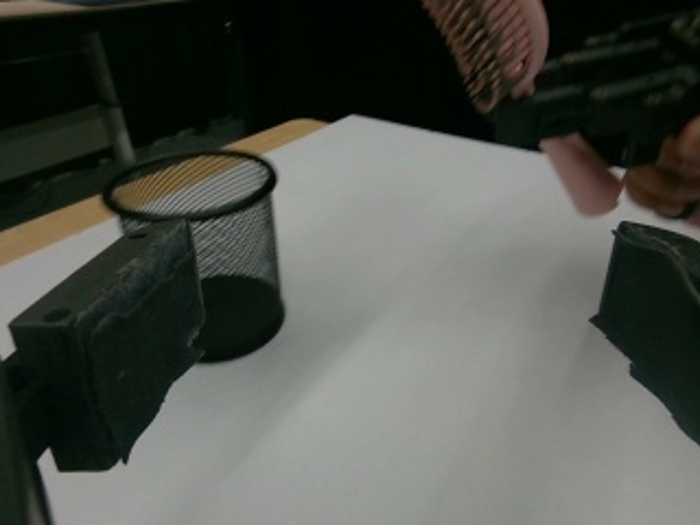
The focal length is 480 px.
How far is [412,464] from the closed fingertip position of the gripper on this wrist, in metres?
0.146

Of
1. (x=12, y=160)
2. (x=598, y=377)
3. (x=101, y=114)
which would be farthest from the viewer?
(x=101, y=114)

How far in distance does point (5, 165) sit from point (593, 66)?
1.761 m

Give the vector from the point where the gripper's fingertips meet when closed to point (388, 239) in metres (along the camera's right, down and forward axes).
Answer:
(0.018, -0.021, 0.283)

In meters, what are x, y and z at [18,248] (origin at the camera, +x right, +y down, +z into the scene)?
(-0.282, -0.012, 0.414)

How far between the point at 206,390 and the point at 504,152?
44.1 cm

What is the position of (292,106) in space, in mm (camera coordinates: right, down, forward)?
(-185, -505, 1541)

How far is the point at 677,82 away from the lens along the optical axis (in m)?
0.207

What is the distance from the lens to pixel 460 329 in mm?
302

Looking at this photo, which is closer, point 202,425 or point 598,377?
point 202,425

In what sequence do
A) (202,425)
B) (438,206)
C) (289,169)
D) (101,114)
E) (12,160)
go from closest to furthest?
(202,425)
(438,206)
(289,169)
(12,160)
(101,114)

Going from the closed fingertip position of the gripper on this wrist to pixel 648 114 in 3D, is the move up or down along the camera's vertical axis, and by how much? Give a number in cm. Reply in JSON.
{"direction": "up", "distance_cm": 6.9}

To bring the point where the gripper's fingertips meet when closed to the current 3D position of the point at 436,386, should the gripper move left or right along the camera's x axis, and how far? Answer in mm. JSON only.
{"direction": "right", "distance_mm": 34}

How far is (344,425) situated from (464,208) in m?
0.261

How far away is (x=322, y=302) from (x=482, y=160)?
30.5 centimetres

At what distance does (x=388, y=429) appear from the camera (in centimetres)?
23.9

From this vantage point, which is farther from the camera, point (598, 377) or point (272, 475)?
point (598, 377)

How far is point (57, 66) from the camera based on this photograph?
1559mm

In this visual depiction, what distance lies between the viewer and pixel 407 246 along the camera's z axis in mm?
387

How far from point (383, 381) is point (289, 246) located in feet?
0.531

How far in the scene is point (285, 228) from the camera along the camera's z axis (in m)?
0.412

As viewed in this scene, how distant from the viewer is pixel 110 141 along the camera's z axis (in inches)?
68.42

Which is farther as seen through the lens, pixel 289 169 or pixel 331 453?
pixel 289 169

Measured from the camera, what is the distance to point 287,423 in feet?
0.801

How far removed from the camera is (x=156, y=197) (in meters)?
0.272

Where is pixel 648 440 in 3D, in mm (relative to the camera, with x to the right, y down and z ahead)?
(150, 89, 230)

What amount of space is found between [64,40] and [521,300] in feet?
5.735
